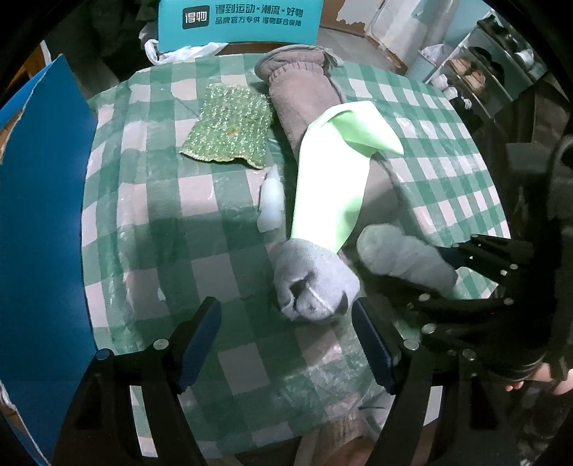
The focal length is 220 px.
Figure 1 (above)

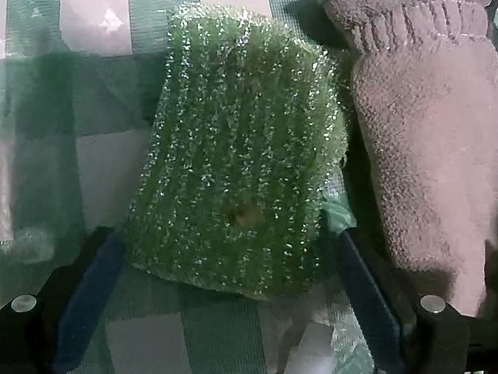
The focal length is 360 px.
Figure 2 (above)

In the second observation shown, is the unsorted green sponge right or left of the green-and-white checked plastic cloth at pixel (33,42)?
right

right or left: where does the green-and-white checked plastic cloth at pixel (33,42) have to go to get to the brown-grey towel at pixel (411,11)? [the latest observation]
right

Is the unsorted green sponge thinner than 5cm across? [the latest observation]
no

